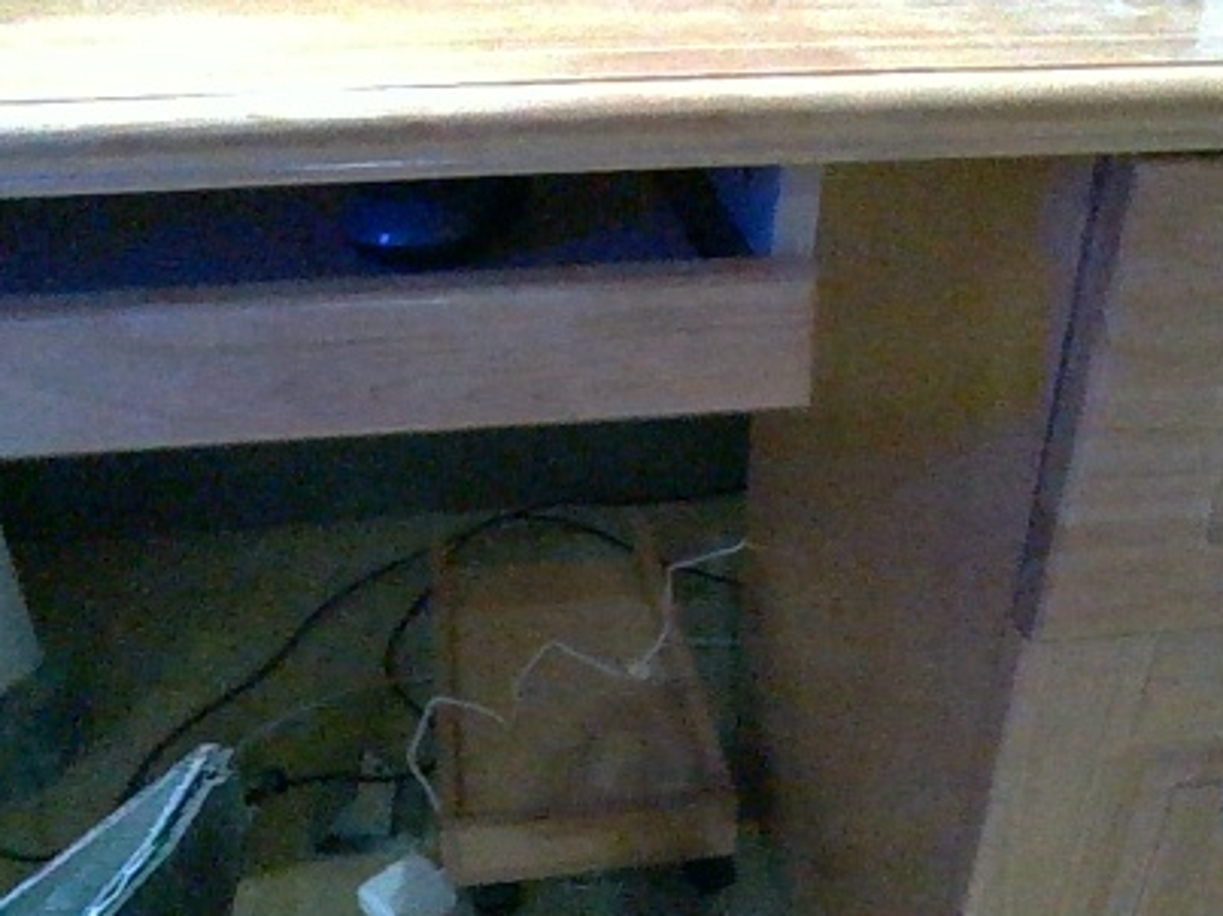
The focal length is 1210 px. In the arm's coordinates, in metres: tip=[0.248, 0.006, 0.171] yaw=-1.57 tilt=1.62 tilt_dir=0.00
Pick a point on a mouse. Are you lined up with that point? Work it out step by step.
Mouse: at (417, 225)
Where the gripper would land if lowered straight down: (720, 795)
Offset right in the picture ≈ -0.074 m
Offset up in the picture ≈ 0.290 m
Picture right, in the arm's axes = (cos(yaw), sin(yaw)) = (cos(-1.57), sin(-1.57)) = (0.001, -1.000)
Picture up, in the arm's axes = (-sin(yaw), cos(yaw)) = (1.000, 0.001)
Move = offset right · picture right + offset up · picture up = -0.074 · (0.001, -1.000) + 0.290 · (1.000, 0.001) = (0.290, 0.074) m
New position = tip + move = (0.248, 0.006) + (0.290, 0.074) = (0.538, 0.080) m
Distance to move = √(0.290² + 0.074²) = 0.299 m
Lined up (within 0.02 m)? 0.299 ≥ 0.02, so no
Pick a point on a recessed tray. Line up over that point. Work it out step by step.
Recessed tray: at (232, 362)
Where the gripper would land if lowered straight down: (720, 795)
Offset right in the picture ≈ -0.130 m
Offset up in the picture ≈ 0.269 m
Picture right, in the arm's axes = (cos(yaw), sin(yaw)) = (cos(-1.57), sin(-1.57)) = (0.001, -1.000)
Picture up, in the arm's axes = (-sin(yaw), cos(yaw)) = (1.000, 0.001)
Move = offset right · picture right + offset up · picture up = -0.130 · (0.001, -1.000) + 0.269 · (1.000, 0.001) = (0.269, 0.130) m
New position = tip + move = (0.248, 0.006) + (0.269, 0.130) = (0.517, 0.136) m
Distance to move = √(0.269² + 0.130²) = 0.299 m
Lined up to begin with (within 0.02 m)? 0.299 ≥ 0.02, so no
